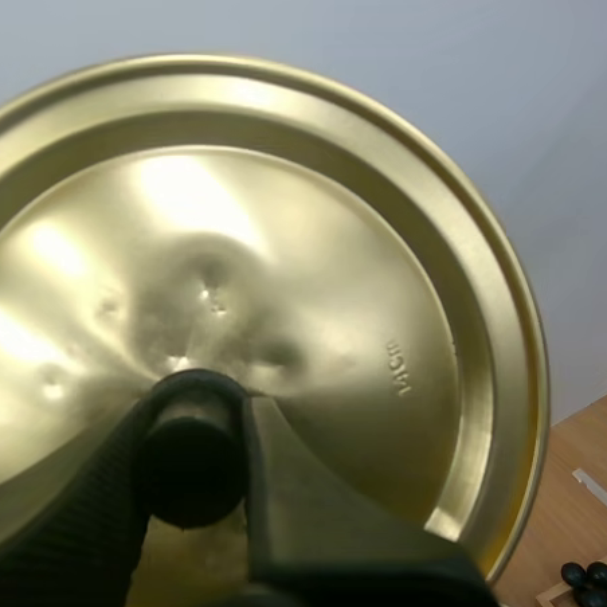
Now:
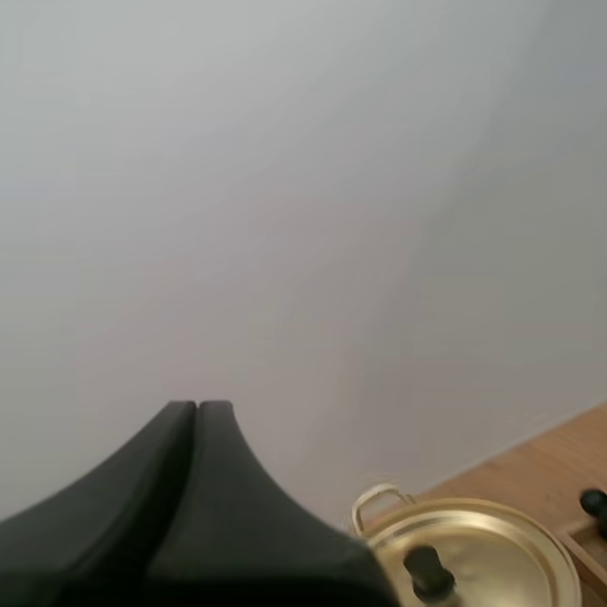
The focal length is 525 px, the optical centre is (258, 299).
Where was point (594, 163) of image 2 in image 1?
[603, 230]
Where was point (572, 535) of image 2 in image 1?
[551, 600]
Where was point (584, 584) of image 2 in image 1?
out of view
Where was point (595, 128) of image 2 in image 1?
out of view
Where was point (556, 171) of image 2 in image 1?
[569, 241]
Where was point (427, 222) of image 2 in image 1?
hidden
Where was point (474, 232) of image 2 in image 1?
hidden
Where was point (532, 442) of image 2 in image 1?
hidden
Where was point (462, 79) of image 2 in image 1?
[504, 156]
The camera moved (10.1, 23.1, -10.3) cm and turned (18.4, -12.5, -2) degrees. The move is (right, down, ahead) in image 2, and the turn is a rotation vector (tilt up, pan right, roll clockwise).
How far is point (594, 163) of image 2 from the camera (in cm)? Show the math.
Same point in image 1: (603, 230)
Lens distortion: small
Without the rotation = (603, 230) rotated by (-18.4, 12.5, 2) degrees = (805, 421)
Shift in y = 421 - 163 = 258 px
Pixels from centre = 421 - 299 = 122 px
Depth = (focal length · move down - pixels from centre · move ahead) / shift = (525 · 23.1 - 122 · (-10.3)) / 258 = (12127.5 - (-1256.6)) / 258 = 13384.1 / 258 = 51.9 cm
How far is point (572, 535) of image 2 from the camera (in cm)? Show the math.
Same point in image 1: (551, 600)
Lens distortion: small
Without the rotation = (551, 600) rotated by (-18.4, 12.5, 2) degrees = (855, 1020)
Shift in y = 1020 - 535 = 485 px
Pixels from centre = 1020 - 299 = 721 px
Depth = (focal length · move down - pixels from centre · move ahead) / shift = (525 · 23.1 - 721 · (-10.3)) / 485 = (12127.5 - (-7426.3)) / 485 = 19553.8 / 485 = 40.3 cm
